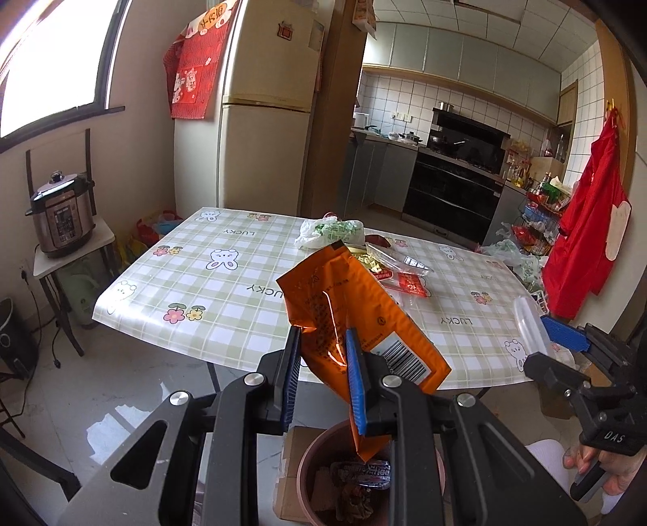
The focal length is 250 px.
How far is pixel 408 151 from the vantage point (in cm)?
212.5

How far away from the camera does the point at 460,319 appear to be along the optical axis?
0.499m

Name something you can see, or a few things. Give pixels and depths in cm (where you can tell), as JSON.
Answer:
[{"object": "orange snack bag", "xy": [356, 308], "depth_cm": 14.4}, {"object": "brown bin", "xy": [316, 457]}]

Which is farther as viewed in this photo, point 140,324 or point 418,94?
point 418,94

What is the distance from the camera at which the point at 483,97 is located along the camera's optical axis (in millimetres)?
1774

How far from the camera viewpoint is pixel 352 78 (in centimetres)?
104.6

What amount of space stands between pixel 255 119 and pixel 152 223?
0.778 m

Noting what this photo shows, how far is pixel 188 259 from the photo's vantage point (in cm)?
53.8

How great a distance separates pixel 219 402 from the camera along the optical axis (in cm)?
6.7

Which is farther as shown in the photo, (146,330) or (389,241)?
(389,241)

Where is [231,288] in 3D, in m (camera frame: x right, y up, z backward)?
(-0.182, -0.039, -0.481)

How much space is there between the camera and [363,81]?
2.390 meters

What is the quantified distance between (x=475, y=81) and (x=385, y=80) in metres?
1.119

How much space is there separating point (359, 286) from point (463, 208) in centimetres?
243.5

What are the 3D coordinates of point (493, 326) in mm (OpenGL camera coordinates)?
(419, -140, -492)

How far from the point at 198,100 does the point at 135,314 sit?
32.52 inches

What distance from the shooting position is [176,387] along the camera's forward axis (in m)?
0.705

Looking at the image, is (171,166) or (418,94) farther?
(418,94)
